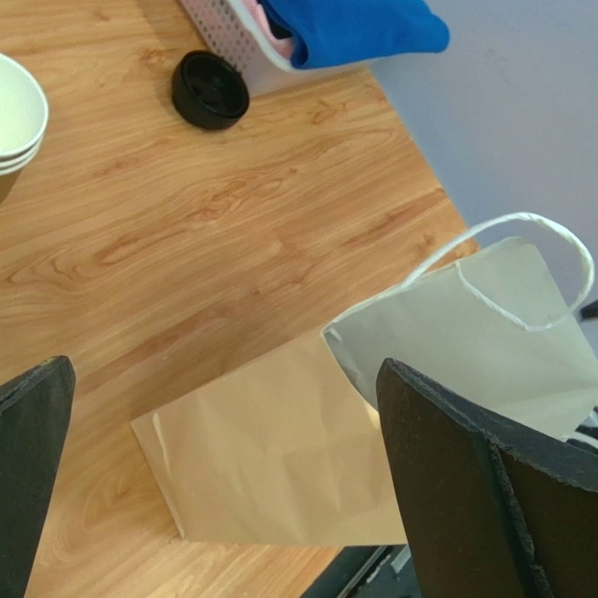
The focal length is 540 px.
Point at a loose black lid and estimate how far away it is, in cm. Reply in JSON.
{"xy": [209, 90], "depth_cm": 61.0}
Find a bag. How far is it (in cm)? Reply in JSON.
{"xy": [275, 448], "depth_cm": 30.7}
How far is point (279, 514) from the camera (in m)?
0.32
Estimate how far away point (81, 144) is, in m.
0.53
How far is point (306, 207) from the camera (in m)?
0.66
